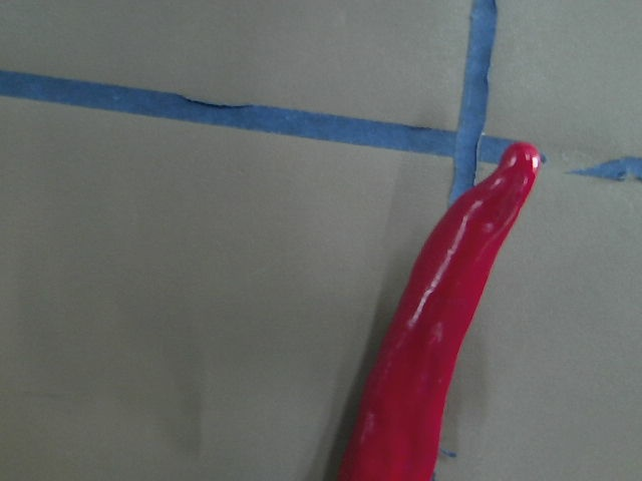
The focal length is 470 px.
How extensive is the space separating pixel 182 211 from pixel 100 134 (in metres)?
0.044

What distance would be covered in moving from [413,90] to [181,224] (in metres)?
0.103

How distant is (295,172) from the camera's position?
0.587 feet

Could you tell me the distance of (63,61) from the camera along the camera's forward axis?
0.182m

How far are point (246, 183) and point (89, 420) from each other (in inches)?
4.26

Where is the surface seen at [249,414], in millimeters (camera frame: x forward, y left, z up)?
(176, 27, -65)

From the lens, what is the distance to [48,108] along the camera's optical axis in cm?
18.1

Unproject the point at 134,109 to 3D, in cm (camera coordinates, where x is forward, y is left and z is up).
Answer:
(18.1, 7.2, 5.2)

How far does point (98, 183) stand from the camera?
0.590 ft

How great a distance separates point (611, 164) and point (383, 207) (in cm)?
8.9

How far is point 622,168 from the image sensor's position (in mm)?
178

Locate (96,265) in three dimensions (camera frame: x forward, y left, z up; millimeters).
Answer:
(179, 86, -9)

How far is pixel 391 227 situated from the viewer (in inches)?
6.99

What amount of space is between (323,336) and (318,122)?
0.269ft

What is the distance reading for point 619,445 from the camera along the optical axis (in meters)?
0.174

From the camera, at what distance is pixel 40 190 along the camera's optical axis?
0.591ft

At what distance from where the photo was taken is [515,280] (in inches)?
6.97

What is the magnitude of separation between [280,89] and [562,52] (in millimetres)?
110
